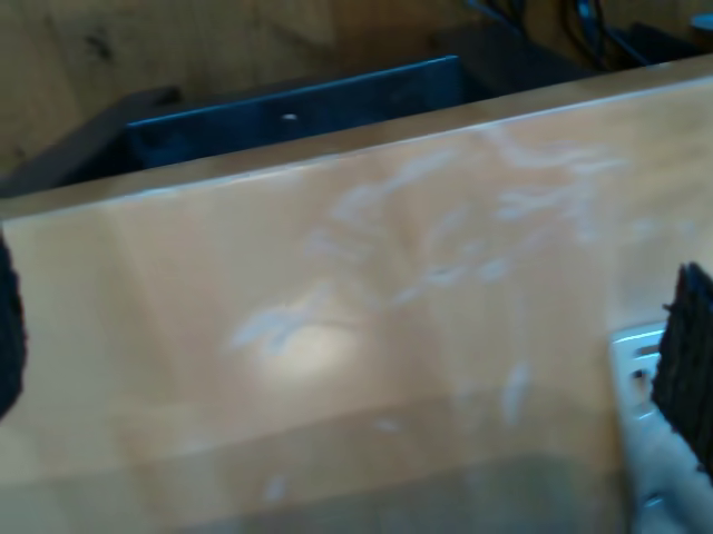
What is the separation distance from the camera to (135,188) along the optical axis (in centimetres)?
31.8

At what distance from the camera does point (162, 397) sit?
0.352 m

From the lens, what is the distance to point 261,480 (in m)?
0.372

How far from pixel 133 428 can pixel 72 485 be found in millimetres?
53

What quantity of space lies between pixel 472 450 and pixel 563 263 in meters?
0.115

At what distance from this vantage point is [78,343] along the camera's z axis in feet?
1.115

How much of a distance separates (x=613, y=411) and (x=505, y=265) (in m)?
0.103

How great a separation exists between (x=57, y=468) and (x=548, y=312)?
10.74 inches

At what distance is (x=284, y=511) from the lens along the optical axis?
0.381 meters

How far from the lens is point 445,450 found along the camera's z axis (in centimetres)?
36.5

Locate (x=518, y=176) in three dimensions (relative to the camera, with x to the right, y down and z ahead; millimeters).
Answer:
(69, -40, 306)

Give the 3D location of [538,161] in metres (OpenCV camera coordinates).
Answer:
(0.078, -0.046, 0.304)

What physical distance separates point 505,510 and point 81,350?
0.242 m

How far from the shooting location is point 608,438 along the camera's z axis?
361 millimetres

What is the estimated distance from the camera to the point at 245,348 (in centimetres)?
34.2

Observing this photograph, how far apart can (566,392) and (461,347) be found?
6.1 centimetres

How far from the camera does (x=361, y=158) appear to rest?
0.994 ft

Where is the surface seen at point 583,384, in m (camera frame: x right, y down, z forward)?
(0.112, 0.061, 0.349)
